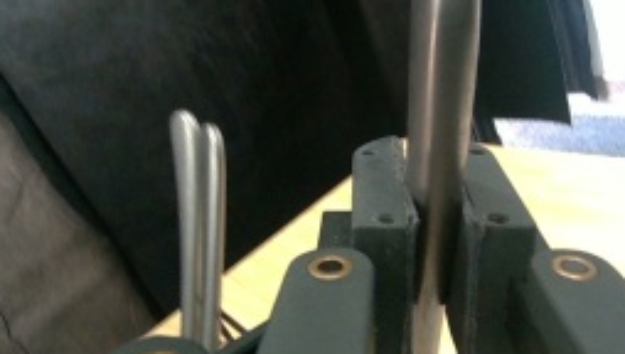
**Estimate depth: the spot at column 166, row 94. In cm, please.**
~124.3 cm

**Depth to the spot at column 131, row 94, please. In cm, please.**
~120.8 cm

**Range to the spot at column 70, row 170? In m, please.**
~1.181 m

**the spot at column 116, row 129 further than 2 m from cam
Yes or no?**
No

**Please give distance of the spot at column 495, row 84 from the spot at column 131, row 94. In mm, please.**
~976 mm

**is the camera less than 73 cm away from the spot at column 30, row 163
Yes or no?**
No

